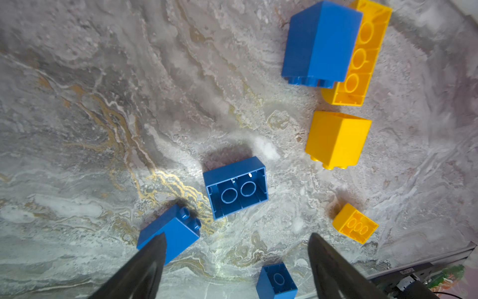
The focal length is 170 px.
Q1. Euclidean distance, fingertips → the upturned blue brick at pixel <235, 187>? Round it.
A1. Roughly 2 in.

